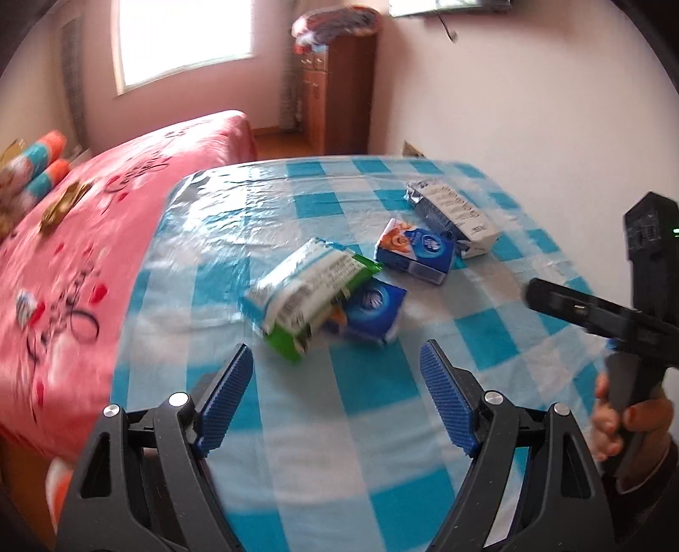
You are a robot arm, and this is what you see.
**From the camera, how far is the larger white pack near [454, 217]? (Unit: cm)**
27.0 cm

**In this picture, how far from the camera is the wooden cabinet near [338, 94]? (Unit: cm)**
127.9 cm

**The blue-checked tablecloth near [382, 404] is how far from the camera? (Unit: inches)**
6.5 in

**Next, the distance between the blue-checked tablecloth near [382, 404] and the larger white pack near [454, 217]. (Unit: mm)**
215 mm

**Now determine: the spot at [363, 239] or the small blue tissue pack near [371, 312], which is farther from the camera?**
the spot at [363, 239]

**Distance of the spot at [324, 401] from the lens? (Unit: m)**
0.163 m

